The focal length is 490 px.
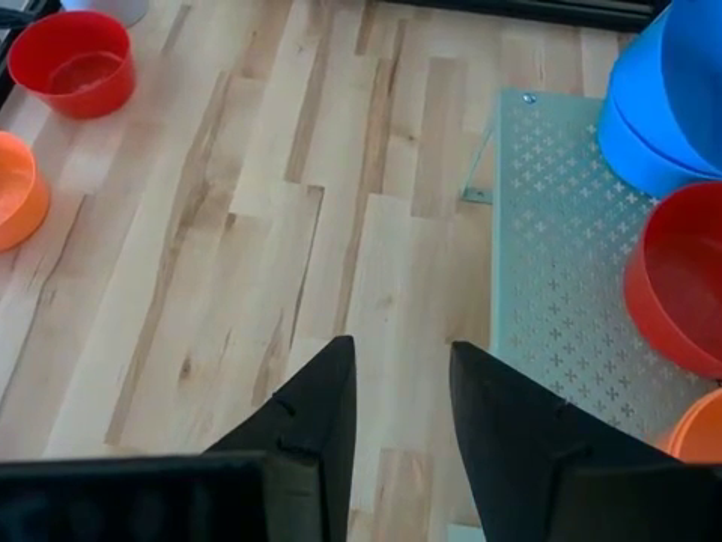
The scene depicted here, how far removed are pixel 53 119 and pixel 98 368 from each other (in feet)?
0.932

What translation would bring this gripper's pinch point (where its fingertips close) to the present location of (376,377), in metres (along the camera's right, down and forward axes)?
(0.002, 0.070, 0.303)

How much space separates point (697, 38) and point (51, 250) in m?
0.548

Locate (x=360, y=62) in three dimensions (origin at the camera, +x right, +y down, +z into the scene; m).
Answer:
(-0.001, -0.238, 0.558)

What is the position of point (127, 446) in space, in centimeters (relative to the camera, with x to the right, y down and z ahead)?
(-18.6, 14.0, 38.6)

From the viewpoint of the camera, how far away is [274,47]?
56.4cm

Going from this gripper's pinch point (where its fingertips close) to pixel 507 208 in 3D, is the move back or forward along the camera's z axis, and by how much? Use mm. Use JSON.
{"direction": "forward", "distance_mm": 215}

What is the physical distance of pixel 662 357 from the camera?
28.4cm

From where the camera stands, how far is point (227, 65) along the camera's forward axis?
0.552 m

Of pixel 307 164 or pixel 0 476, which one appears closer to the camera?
pixel 0 476

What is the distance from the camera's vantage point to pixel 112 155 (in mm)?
499

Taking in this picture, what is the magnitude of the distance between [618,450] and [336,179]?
17.72 inches

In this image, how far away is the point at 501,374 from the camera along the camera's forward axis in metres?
0.086

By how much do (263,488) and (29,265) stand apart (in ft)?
1.668

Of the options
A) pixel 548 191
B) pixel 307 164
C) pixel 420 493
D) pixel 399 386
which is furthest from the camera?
pixel 307 164

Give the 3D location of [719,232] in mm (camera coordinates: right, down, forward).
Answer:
(231, -25, 309)

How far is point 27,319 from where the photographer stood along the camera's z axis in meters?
0.427

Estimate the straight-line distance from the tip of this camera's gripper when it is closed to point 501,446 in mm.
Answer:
36

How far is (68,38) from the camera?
0.528 meters

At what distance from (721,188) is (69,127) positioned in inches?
22.78

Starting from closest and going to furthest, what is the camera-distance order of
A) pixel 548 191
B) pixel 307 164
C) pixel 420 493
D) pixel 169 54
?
pixel 548 191 → pixel 420 493 → pixel 307 164 → pixel 169 54

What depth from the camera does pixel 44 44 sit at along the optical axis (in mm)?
516

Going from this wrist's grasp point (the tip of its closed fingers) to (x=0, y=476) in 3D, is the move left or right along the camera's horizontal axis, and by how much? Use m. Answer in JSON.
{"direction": "left", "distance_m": 0.037}

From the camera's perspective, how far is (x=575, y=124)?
0.356 meters

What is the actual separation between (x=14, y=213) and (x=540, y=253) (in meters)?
0.432

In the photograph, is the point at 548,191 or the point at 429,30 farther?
the point at 429,30

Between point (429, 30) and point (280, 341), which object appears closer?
point (280, 341)
